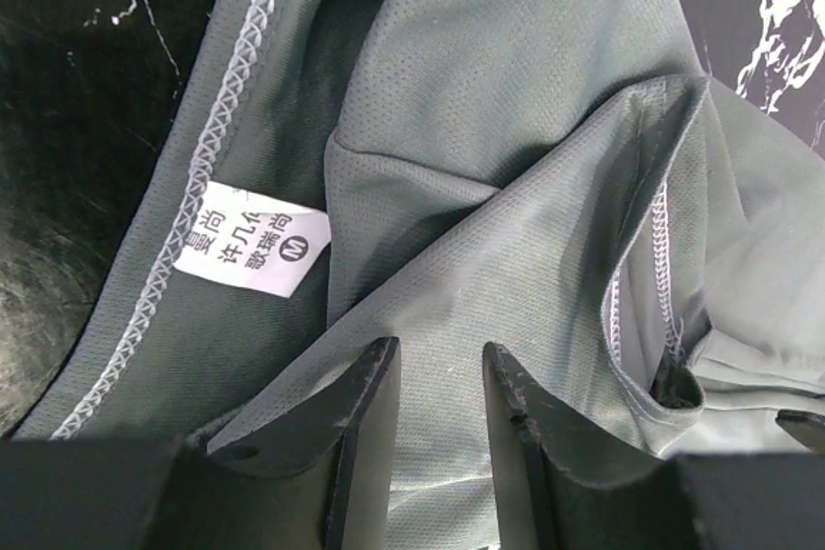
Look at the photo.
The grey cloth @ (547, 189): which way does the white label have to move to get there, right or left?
right
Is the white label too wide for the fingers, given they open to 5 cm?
no
